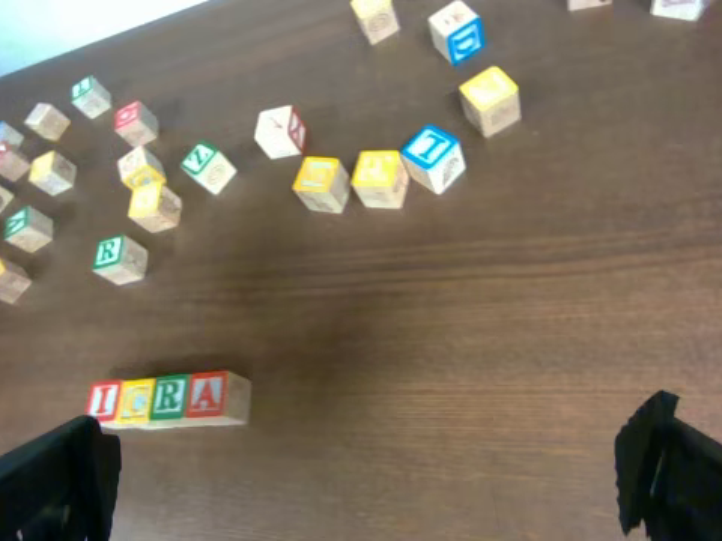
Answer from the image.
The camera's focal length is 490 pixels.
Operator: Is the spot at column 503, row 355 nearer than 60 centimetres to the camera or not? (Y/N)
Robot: Y
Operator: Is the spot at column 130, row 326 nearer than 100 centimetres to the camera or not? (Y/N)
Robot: Y
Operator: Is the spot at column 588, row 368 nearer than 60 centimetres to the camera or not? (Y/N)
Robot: Y
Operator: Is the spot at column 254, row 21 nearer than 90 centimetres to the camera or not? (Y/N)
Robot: Y
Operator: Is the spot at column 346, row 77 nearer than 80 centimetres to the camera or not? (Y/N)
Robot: Y
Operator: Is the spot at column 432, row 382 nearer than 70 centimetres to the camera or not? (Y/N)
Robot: Y
